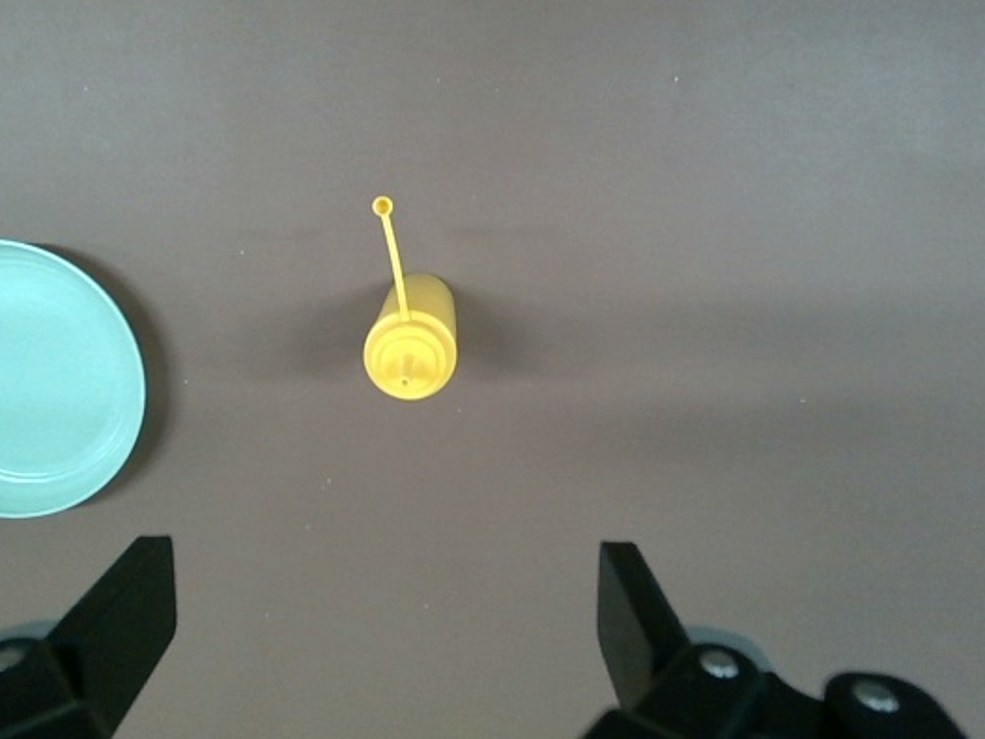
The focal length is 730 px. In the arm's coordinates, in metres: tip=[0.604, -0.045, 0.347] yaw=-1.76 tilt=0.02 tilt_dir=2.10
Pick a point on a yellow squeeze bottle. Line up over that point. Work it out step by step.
Yellow squeeze bottle: pixel (412, 335)
Going straight down, the gripper lands at: (420, 363)
Offset right in the picture ~ -0.004 m
Offset up in the picture ~ 0.014 m
Picture right, in the arm's axes = (cos(yaw), sin(yaw)) = (cos(-1.76), sin(-1.76)) = (-0.188, -0.982)
Picture up, in the arm's axes = (-sin(yaw), cos(yaw)) = (0.982, -0.188)
Move = offset right * picture right + offset up * picture up = -0.004 * (-0.188, -0.982) + 0.014 * (0.982, -0.188) = (0.014, 0.001) m
Target = tip + move = (0.604, -0.045) + (0.014, 0.001) = (0.618, -0.044) m
Distance to move = sqrt(0.014**2 + 0.001**2) = 0.014 m
Lined up already (within 0.02 m)? 0.014 < 0.02, so yes
